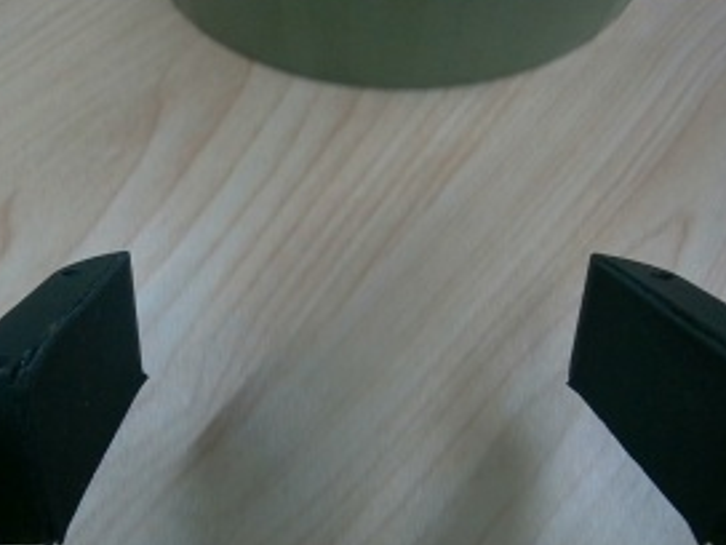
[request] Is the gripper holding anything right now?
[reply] No, nothing is between its fingers.
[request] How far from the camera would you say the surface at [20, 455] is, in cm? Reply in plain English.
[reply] Close to 6.2 centimetres.
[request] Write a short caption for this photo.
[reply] Open gripper above a wood-grain surface
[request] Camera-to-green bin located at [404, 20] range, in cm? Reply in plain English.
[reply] It's about 14.3 centimetres away.
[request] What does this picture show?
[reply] Two dark gripper fingers are spread apart over a pale wood-grain surface, with part of a rounded green object at the top edge.
